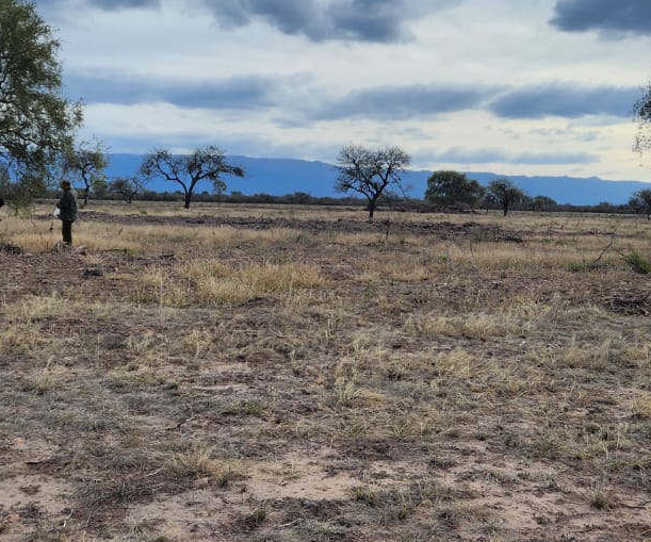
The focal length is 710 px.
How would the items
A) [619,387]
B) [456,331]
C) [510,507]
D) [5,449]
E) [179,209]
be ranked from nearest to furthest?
[510,507] → [5,449] → [619,387] → [456,331] → [179,209]

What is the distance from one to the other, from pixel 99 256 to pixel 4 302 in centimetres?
940

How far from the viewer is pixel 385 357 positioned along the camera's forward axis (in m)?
11.1

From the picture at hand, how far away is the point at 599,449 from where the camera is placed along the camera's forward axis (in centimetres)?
725

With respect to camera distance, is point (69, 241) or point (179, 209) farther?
point (179, 209)

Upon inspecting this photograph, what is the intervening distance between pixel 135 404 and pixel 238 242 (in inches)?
913

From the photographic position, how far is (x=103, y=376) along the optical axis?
989 cm

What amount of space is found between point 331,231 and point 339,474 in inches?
1372

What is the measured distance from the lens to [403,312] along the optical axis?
15085 millimetres

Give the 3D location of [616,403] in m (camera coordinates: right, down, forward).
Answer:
(3.65, 1.63, 8.87)

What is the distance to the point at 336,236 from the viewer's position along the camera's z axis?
36.5m

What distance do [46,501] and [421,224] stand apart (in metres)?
49.8

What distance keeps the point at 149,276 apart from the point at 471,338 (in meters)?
9.28

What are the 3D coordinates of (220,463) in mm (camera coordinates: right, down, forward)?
(-940, 1721, 6770)

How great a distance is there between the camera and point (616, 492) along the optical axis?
6.29 meters

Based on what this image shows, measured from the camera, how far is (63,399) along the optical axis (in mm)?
8873

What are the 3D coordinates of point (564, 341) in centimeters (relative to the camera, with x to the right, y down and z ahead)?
(422, 120, 1241)

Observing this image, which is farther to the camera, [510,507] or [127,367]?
[127,367]

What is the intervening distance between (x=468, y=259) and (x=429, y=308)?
1031 centimetres

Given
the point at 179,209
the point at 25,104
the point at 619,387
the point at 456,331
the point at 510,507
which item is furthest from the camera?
the point at 179,209

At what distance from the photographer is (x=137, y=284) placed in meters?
17.5

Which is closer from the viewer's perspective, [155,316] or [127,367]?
[127,367]

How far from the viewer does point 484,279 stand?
20.4m
